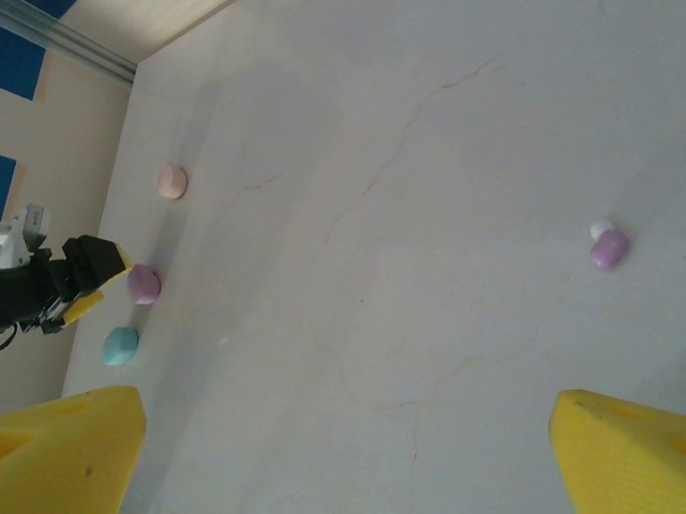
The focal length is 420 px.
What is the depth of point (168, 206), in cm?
58.9
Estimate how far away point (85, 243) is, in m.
0.451
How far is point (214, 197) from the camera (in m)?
0.514
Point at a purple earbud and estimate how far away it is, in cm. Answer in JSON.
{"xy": [609, 251], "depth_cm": 22.7}
